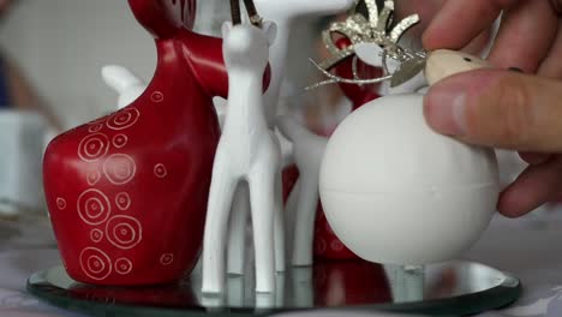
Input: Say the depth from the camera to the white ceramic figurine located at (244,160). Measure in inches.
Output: 13.8 in
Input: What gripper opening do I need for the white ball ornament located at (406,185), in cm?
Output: 4.9 cm
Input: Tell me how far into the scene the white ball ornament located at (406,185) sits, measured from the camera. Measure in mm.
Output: 328 mm
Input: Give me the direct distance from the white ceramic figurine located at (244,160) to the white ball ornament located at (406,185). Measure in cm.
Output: 5.1 cm
